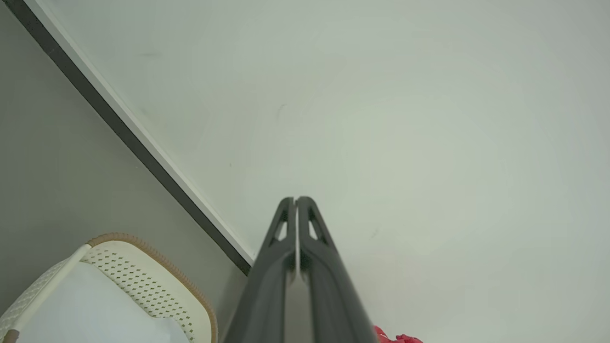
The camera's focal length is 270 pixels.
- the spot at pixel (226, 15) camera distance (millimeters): 481
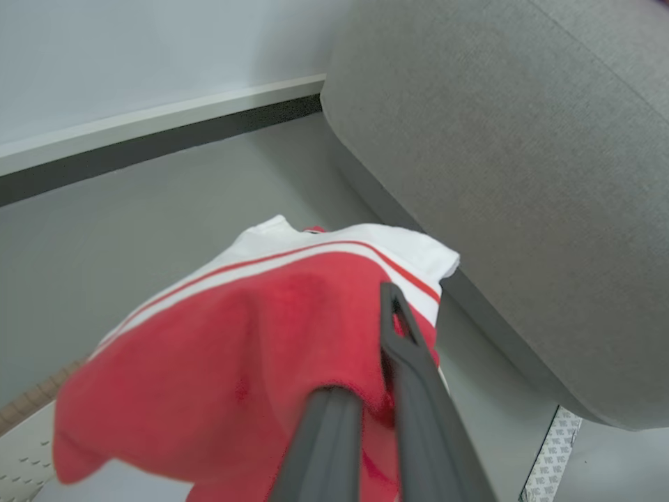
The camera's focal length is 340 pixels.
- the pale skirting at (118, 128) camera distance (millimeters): 404
